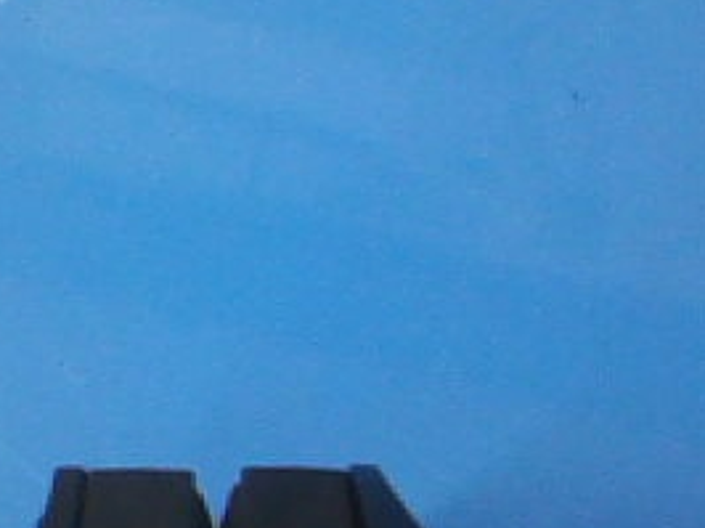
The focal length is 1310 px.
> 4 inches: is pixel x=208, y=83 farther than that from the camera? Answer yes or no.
Yes
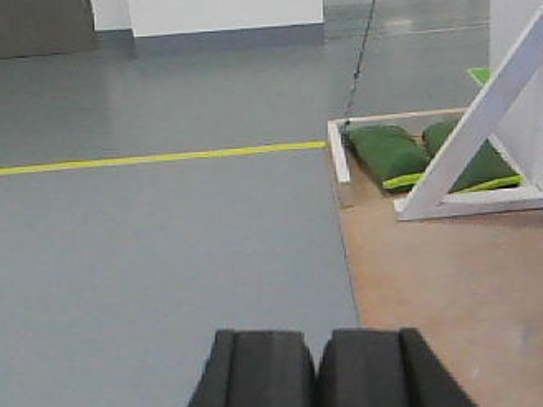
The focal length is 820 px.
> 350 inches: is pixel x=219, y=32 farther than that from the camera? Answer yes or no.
No
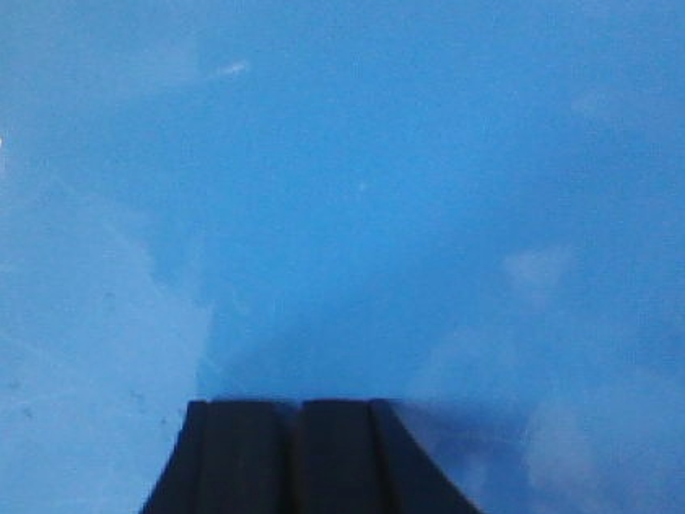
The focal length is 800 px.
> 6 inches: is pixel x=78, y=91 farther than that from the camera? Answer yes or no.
No
